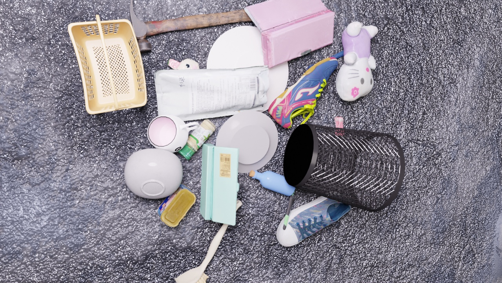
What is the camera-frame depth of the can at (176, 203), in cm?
88.7
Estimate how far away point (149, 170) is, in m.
0.795
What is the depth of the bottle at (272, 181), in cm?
97.6
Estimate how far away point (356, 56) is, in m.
0.954
